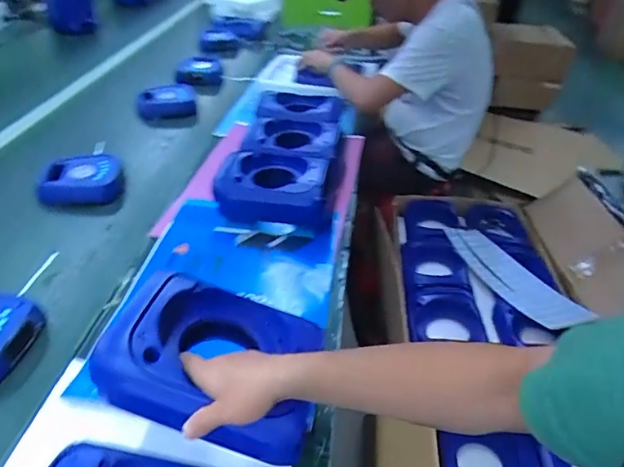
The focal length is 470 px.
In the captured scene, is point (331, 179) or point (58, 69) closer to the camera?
point (331, 179)

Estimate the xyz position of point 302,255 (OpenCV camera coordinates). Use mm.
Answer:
(-18, 43, 898)

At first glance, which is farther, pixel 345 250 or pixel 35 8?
pixel 35 8

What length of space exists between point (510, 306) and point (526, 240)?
0.949 ft

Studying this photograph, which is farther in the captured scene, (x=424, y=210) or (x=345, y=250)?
(x=424, y=210)

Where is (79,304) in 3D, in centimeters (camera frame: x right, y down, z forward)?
(-37.5, 11.4, 75.8)

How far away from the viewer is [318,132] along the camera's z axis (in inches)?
41.41

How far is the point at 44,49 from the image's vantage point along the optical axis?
68.82 inches

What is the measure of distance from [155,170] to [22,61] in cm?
110.0

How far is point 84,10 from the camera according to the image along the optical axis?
1.59 metres

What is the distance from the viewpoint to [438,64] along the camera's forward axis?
1.12 metres

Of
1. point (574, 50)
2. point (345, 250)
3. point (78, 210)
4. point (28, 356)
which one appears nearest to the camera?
point (28, 356)

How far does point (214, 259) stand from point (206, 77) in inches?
29.24

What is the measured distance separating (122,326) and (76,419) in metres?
0.23

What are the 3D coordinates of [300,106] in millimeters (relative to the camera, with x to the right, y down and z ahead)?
(-29, -308, 1138)

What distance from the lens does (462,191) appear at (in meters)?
1.90

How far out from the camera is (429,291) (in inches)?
43.60

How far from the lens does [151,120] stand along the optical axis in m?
1.23

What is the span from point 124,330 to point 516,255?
1.03 m

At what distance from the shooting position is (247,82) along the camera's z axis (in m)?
1.41

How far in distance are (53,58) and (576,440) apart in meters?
2.03

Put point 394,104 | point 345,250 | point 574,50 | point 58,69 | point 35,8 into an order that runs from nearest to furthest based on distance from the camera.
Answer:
point 345,250 → point 394,104 → point 35,8 → point 58,69 → point 574,50

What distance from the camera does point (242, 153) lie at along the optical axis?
938mm
